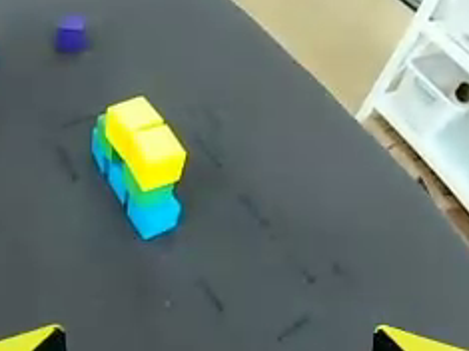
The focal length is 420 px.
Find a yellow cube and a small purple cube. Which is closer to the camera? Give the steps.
Yellow cube: pixel (156, 160), depth ≈ 27.5 cm
Small purple cube: pixel (72, 40), depth ≈ 45.0 cm
Depths: 27.5 < 45.0
Answer: yellow cube
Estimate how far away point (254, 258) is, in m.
0.354
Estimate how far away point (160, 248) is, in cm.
33.4
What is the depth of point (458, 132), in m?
1.680
